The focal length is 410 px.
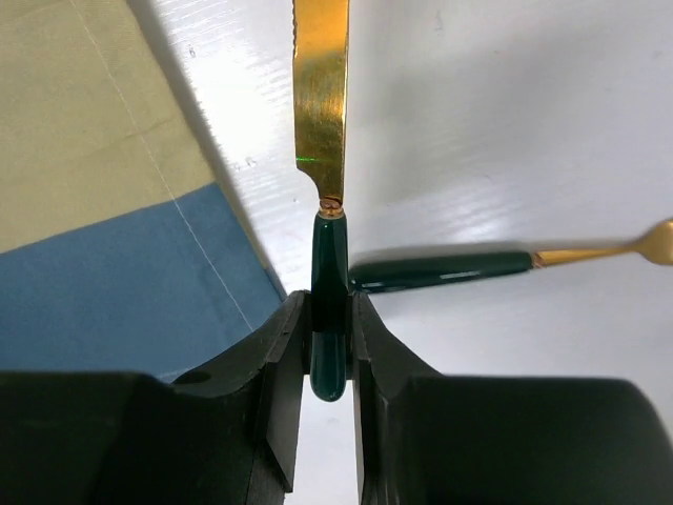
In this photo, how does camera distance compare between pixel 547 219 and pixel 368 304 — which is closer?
pixel 368 304

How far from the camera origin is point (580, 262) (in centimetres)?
19.3

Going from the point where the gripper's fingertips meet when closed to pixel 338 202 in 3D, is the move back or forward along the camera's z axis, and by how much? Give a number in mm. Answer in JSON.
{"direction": "back", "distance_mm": 30}

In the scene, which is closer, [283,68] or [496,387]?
[496,387]

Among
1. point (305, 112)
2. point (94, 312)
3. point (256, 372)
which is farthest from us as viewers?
point (94, 312)

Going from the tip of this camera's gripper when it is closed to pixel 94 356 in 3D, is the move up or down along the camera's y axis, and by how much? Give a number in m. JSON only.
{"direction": "down", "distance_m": 0.038}

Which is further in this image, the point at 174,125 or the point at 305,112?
the point at 174,125

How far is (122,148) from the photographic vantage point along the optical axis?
172 mm

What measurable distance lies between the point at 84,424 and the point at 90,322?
0.688 feet

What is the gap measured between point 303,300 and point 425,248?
0.080 m

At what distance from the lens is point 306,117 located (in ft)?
0.351

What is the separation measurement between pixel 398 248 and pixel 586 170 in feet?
0.285

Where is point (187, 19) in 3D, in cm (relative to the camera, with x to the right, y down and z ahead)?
(-5.9, -8.6, 15.2)

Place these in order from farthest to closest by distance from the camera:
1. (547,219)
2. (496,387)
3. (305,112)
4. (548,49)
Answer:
1. (547,219)
2. (548,49)
3. (305,112)
4. (496,387)

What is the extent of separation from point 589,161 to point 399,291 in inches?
3.90

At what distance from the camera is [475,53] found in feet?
0.512

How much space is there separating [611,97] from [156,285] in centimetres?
21.5

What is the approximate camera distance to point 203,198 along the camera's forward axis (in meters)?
0.179

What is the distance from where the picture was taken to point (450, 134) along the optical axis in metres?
0.169

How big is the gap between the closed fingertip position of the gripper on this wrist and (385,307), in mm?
62

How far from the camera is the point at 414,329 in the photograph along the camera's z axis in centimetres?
21.0

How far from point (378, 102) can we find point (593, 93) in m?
0.085

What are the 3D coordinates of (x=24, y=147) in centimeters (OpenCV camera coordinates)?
(-13.5, -4.3, 17.2)

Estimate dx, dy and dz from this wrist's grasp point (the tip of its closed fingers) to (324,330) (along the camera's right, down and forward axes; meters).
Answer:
(0.000, 0.002, -0.044)

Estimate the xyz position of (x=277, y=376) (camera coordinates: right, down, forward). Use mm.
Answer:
(-13, 24, 79)

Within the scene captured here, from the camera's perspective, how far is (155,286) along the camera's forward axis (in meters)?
0.198

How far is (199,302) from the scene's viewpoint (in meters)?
0.202
